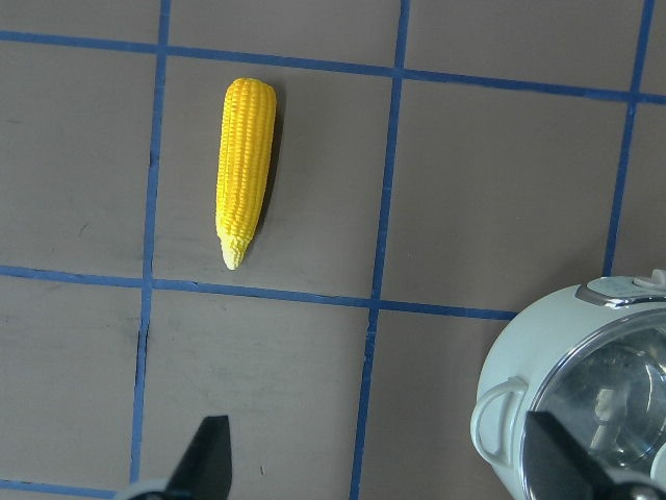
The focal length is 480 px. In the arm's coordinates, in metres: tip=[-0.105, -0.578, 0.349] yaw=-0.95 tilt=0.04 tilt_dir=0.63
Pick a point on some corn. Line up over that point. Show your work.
Corn: at (248, 115)
Where the gripper would land: (348, 282)
Error right in the picture ~ -0.093 m
Error up in the picture ~ 0.165 m
Picture right, in the arm's axes = (cos(yaw), sin(yaw)) = (cos(-0.95), sin(-0.95)) = (0.582, -0.813)
Picture up, in the arm's axes = (-sin(yaw), cos(yaw)) = (0.813, 0.582)
Move = error right * picture right + error up * picture up = -0.093 * (0.582, -0.813) + 0.165 * (0.813, 0.582) = (0.080, 0.172) m
New position = tip + move = (-0.105, -0.578) + (0.080, 0.172) = (-0.025, -0.406) m
Length of the move = sqrt(0.080**2 + 0.172**2) = 0.190 m
Lined up before the move (within 0.02 m)? 0.190 >= 0.02, so no
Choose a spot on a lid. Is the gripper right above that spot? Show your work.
Lid: at (605, 391)
Where the gripper would land: (348, 282)
Error right in the picture ~ 0.254 m
Error up in the picture ~ -0.108 m
Picture right, in the arm's axes = (cos(yaw), sin(yaw)) = (cos(-0.95), sin(-0.95)) = (0.582, -0.813)
Picture up, in the arm's axes = (-sin(yaw), cos(yaw)) = (0.813, 0.582)
Move = error right * picture right + error up * picture up = 0.254 * (0.582, -0.813) + (-0.108) * (0.813, 0.582) = (0.060, -0.269) m
New position = tip + move = (-0.105, -0.578) + (0.060, -0.269) = (-0.045, -0.847) m
Length of the move = sqrt(0.060**2 + (-0.269)**2) = 0.276 m
Lined up (within 0.02 m)? 0.276 >= 0.02, so no
